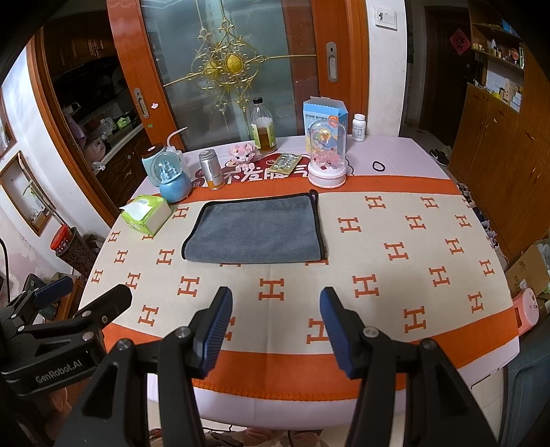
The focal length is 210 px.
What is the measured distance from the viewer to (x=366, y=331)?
0.08 m

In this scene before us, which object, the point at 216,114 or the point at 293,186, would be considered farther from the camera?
the point at 216,114

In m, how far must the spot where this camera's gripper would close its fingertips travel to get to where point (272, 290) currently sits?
0.25

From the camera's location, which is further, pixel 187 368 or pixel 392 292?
pixel 392 292

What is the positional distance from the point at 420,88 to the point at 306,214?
11.424ft

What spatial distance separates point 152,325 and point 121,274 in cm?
19.5

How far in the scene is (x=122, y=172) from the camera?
1.30 metres

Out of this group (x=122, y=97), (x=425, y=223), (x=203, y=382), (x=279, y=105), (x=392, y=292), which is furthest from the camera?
(x=122, y=97)

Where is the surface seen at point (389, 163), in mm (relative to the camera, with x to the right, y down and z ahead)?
(370, -236, 587)

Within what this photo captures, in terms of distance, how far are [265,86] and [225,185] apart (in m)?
0.43

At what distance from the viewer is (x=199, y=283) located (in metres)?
0.40

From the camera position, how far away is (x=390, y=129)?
2.324 feet

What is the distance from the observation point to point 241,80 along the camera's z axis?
2.027ft

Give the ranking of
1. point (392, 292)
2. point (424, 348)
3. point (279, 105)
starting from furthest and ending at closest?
point (279, 105) → point (392, 292) → point (424, 348)

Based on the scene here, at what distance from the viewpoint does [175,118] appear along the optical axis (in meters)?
0.72

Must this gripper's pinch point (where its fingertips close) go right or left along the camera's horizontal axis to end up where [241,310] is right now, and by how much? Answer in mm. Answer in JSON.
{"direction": "left", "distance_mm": 62}

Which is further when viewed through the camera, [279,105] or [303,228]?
[279,105]

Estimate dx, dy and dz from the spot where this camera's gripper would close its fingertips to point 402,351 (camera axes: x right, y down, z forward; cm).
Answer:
(5.5, 1.5, -5.9)

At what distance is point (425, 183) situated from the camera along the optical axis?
50.9 cm

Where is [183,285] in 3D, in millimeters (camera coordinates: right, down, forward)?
(-193, 104, 402)

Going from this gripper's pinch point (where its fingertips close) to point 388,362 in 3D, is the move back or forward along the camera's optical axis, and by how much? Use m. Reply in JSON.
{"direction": "back", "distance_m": 0.067}

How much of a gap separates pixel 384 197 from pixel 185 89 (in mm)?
821

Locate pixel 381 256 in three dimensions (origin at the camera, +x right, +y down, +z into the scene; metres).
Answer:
(0.213, 0.042, 0.387)

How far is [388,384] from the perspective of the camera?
5.3cm

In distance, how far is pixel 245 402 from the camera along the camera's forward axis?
0.826ft

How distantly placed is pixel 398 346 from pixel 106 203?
1.62 meters

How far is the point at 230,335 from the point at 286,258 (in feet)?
0.58
